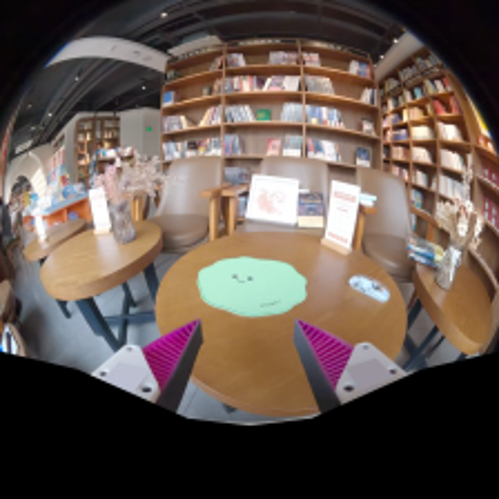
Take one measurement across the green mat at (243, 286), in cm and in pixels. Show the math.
Physical size: about 24.2 cm
Edge pixels: (199, 286), (306, 286)
Size in the image = 306 - 199 = 107 px
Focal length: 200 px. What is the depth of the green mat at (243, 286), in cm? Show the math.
Distance = focal length * physical size / size in the image = 200 * 24.2 / 107 = 45.2 cm
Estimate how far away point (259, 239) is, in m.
0.667
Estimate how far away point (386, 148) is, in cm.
293.1
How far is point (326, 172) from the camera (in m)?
1.111
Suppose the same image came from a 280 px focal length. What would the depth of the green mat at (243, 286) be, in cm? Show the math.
Distance = focal length * physical size / size in the image = 280 * 24.2 / 107 = 63.3 cm
